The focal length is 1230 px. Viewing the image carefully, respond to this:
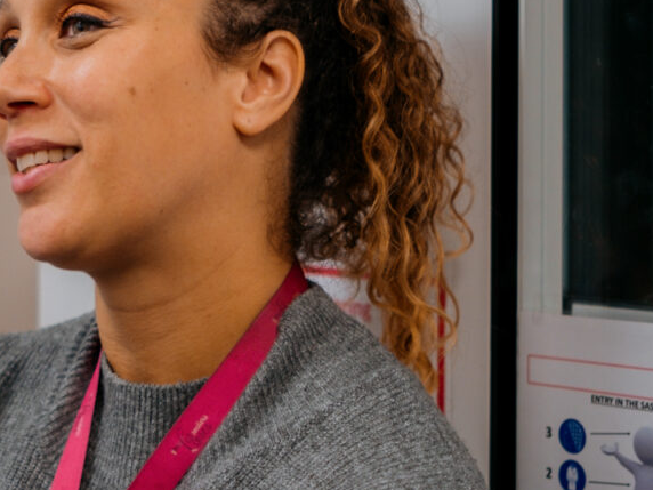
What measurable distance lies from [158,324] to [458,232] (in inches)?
14.0

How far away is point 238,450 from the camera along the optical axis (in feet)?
3.31

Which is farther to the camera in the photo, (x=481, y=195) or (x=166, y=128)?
(x=481, y=195)

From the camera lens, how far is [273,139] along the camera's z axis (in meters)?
1.13

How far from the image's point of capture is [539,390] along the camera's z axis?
1.27 metres

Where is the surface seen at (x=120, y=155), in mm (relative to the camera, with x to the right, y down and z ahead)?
(-175, -75, 1030)

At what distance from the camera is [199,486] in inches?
39.2

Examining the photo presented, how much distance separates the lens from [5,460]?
117 centimetres

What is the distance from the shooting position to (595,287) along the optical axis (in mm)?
1228

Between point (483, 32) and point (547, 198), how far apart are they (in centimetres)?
19

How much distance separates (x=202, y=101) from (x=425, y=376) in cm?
41

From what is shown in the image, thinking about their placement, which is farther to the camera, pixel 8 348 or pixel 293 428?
pixel 8 348

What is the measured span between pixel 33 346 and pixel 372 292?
14.1 inches

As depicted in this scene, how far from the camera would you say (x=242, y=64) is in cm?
109

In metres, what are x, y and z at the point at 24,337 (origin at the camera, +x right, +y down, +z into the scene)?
(-0.32, 0.10, 1.30)

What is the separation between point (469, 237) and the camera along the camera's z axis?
1.30 m

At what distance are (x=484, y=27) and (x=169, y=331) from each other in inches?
18.2

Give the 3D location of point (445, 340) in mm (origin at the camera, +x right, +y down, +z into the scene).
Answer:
(122, 99, 1324)

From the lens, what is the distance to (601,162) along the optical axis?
1.22 m

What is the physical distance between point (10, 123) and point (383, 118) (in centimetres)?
35

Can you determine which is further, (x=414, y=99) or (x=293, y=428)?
(x=414, y=99)
